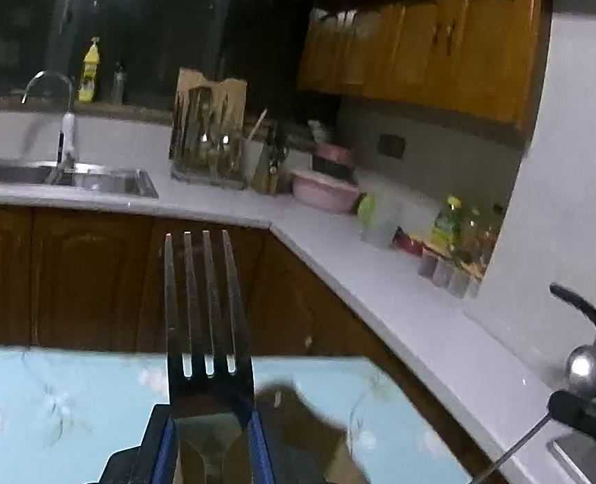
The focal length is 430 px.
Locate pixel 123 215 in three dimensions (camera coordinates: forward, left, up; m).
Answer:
(1.150, 0.493, 0.086)

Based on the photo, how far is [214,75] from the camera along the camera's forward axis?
5.852 feet

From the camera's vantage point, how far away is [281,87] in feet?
6.284

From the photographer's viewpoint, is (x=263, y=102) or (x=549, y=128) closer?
(x=549, y=128)

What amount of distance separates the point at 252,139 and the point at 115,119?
0.561 meters

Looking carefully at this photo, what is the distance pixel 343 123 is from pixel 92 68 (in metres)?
1.179

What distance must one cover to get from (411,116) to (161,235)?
107.4cm

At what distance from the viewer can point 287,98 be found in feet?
6.374

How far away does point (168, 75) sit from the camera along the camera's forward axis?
1.692 metres

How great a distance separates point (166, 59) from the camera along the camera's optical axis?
1.676 m

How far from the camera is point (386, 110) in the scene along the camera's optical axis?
1.771 metres

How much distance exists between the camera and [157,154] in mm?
1642

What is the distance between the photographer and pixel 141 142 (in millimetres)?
1600

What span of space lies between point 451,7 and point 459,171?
554 millimetres

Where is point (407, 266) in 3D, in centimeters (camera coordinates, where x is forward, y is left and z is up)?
(127.0, -33.4, -6.6)

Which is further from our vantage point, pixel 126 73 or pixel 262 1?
pixel 262 1

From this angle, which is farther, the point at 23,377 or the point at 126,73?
the point at 126,73
